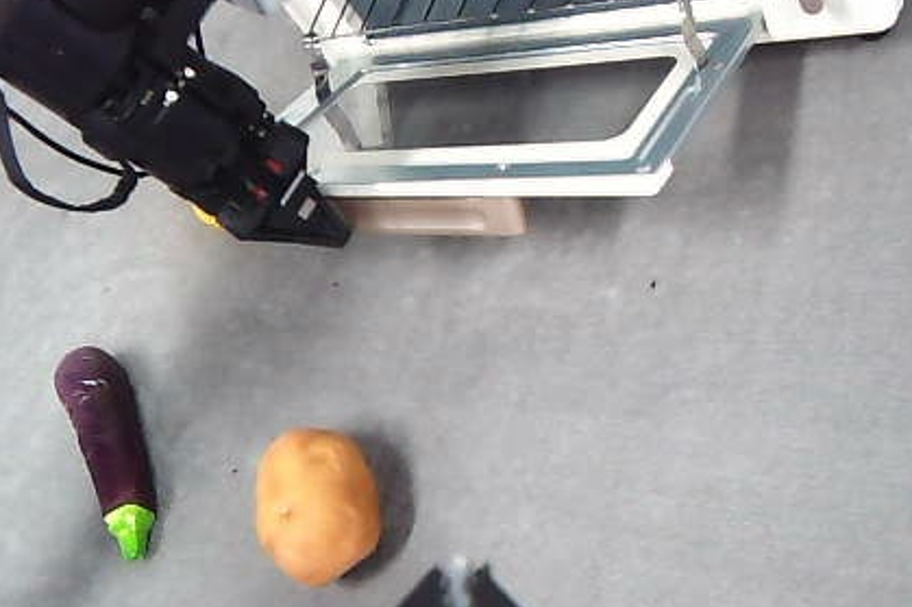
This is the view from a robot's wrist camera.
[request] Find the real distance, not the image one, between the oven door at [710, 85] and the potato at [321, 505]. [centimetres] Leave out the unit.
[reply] 28.8
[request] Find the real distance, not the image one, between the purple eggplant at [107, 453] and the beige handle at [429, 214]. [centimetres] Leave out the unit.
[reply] 25.2
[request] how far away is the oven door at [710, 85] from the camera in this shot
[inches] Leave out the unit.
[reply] 19.5
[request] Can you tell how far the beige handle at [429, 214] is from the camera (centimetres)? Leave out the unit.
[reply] 56.7
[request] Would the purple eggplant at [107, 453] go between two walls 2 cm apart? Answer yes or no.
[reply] No
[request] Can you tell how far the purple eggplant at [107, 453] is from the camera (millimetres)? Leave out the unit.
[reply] 615
